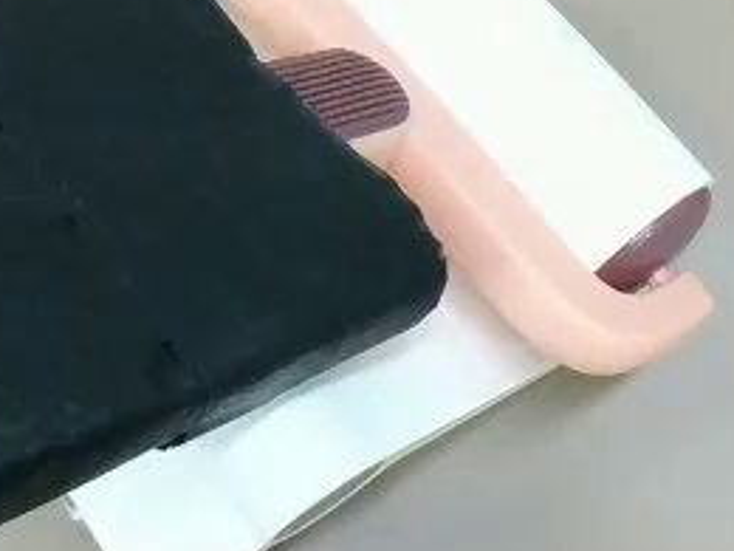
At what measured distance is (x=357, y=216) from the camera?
148 mm

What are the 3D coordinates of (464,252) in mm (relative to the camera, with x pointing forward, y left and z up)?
(182, -17, 4)

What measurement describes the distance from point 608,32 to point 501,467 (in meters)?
0.114

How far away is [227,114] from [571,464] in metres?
0.128

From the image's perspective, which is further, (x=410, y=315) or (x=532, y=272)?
(x=532, y=272)

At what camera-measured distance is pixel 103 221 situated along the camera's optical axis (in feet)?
0.418

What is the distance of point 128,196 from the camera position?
0.132 meters

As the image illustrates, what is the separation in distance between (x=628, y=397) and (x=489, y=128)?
0.262ft

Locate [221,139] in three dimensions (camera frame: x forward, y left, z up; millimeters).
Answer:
(146, 21, 20)

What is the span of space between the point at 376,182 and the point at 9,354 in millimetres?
65

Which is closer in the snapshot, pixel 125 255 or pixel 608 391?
pixel 125 255

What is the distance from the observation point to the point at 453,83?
0.198 meters

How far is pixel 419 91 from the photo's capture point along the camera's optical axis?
0.194 m

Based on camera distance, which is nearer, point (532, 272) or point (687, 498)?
point (532, 272)

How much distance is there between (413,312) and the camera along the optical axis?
0.151m

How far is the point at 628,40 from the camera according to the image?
25.6 centimetres

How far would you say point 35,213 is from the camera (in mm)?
124
